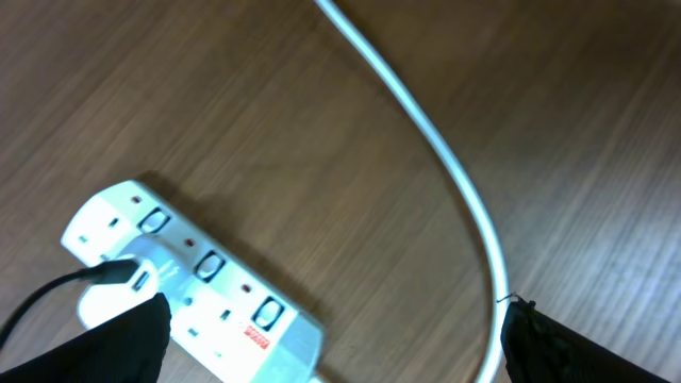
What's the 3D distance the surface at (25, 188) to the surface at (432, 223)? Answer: I get 34 centimeters.
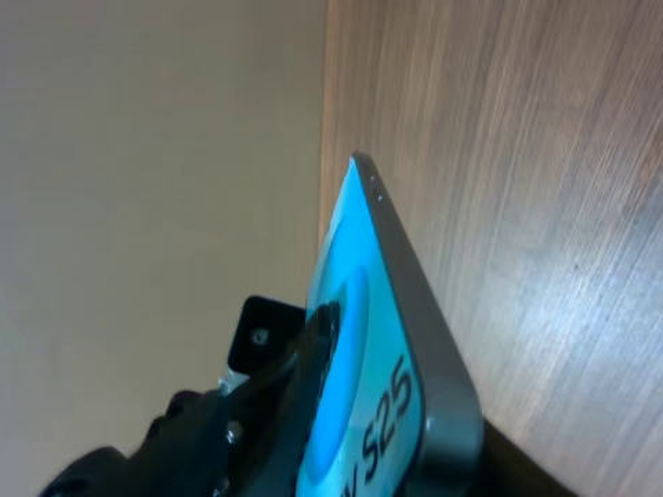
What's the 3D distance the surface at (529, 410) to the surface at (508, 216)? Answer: I get 22 centimeters.
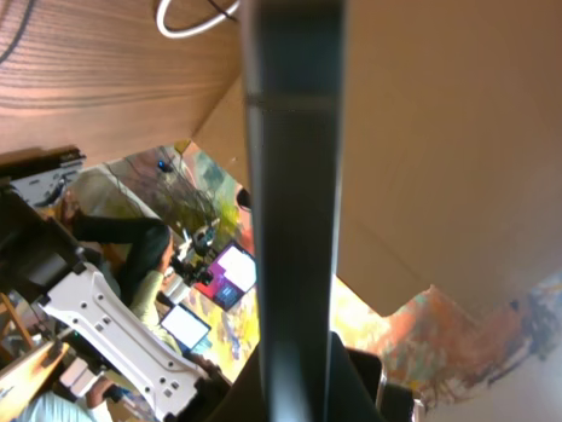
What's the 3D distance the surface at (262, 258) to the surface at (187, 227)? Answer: I get 241 centimeters.
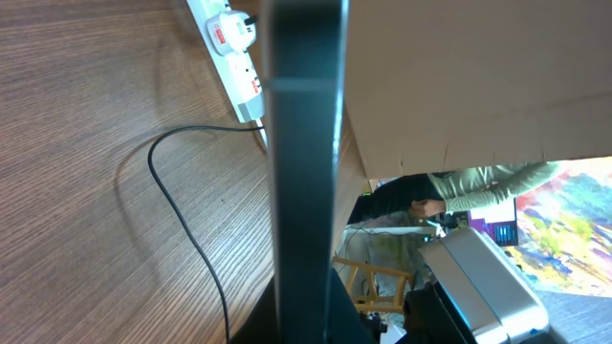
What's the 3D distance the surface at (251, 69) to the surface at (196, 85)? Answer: I get 10 centimeters.
